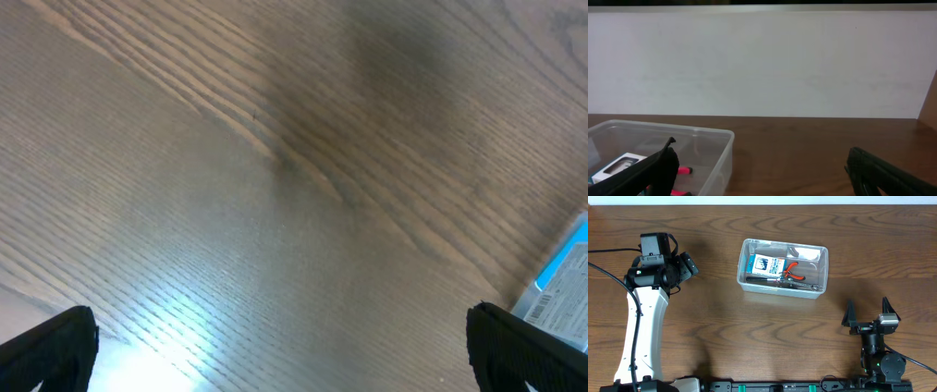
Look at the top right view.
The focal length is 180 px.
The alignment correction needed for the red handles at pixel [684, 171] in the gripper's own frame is 17 centimeters to the left and 24 centimeters down.
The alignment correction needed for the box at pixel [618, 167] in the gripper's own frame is 31 centimeters to the left and 23 centimeters down.
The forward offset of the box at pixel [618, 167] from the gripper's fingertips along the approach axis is 21 centimeters.
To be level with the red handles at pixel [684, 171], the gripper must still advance 21 centimeters.
